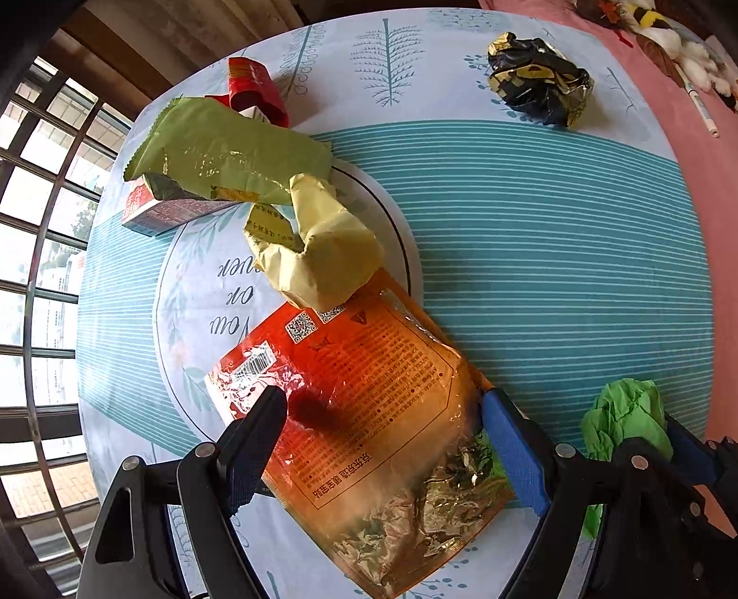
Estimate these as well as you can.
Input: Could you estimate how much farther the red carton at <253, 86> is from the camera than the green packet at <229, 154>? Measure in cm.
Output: About 2.1 cm
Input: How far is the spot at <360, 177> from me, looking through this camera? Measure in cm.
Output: About 15.4 cm
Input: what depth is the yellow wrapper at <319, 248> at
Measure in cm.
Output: About 9.8 cm
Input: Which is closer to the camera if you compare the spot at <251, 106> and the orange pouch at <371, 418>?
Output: The orange pouch at <371, 418>
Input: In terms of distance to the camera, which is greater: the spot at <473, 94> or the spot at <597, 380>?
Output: The spot at <473, 94>
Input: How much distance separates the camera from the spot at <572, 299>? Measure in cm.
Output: About 12.0 cm
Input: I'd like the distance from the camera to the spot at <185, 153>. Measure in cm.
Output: About 10.8 cm
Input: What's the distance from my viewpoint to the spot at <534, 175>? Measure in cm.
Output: About 13.3 cm
